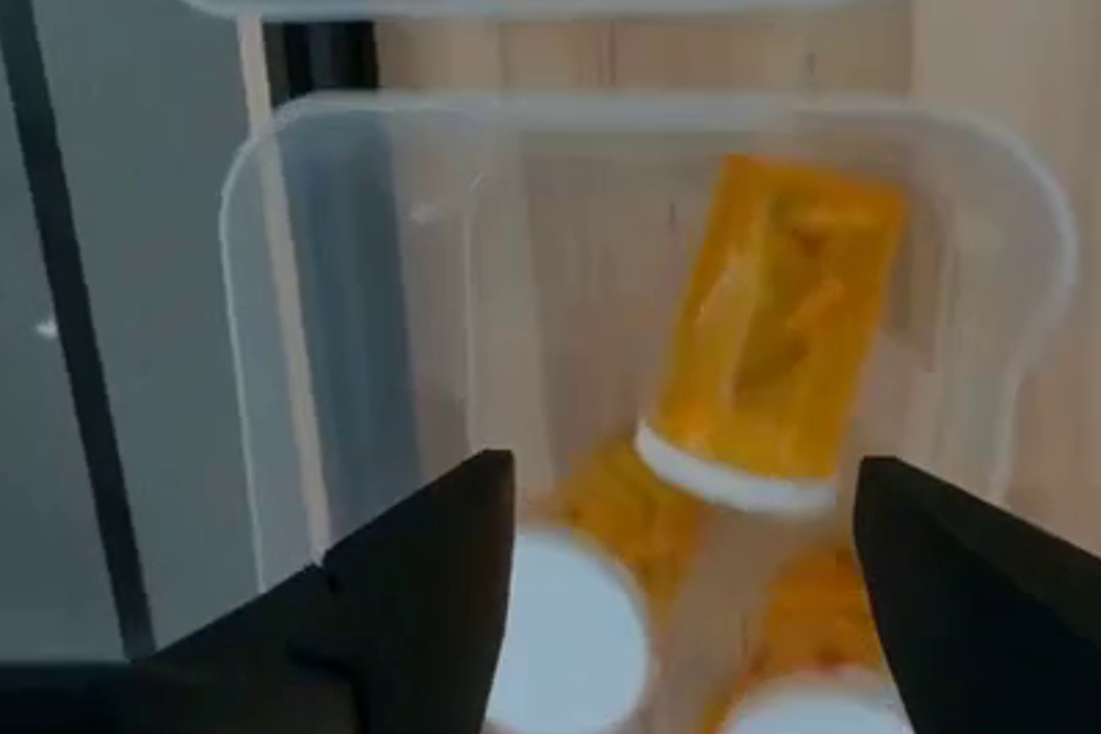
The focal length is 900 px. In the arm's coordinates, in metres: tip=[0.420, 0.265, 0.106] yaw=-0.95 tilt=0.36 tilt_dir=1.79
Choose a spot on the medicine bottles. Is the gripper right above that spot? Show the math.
Medicine bottles: at (779, 335)
Spot straight below the gripper: (784, 388)
Offset right in the picture ≈ -0.002 m
Offset up in the picture ≈ 0.010 m
Picture right, in the arm's axes = (cos(yaw), sin(yaw)) = (cos(-0.95), sin(-0.95)) = (0.582, -0.813)
Picture up, in the arm's axes = (-sin(yaw), cos(yaw)) = (0.813, 0.582)
Move = offset right × picture right + offset up × picture up = -0.002 × (0.582, -0.813) + 0.010 × (0.813, 0.582) = (0.007, 0.007) m
Target = tip + move = (0.420, 0.265) + (0.007, 0.007) = (0.427, 0.272) m
Length of the move = √(0.007² + 0.007²) = 0.010 m
Lined up (within 0.02 m)? 0.010 < 0.02, so yes
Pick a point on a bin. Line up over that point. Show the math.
Bin: at (271, 340)
Spot straight below the gripper: (784, 388)
Offset right in the picture ≈ -0.143 m
Offset up in the picture ≈ -0.005 m, after correcting for the viewing angle (in raw pixels, the point is above the landing spot)
Picture right, in the arm's axes = (cos(yaw), sin(yaw)) = (cos(-0.95), sin(-0.95)) = (0.582, -0.813)
Picture up, in the arm's axes = (-sin(yaw), cos(yaw)) = (0.813, 0.582)
Move = offset right × picture right + offset up × picture up = -0.143 × (0.582, -0.813) + (-0.005) × (0.813, 0.582) = (-0.087, 0.113) m
Target = tip + move = (0.420, 0.265) + (-0.087, 0.113) = (0.333, 0.378) m
Length of the move = √((-0.087)² + 0.113²) = 0.143 m
Lined up to begin with (within 0.02 m)? 0.143 ≥ 0.02, so no
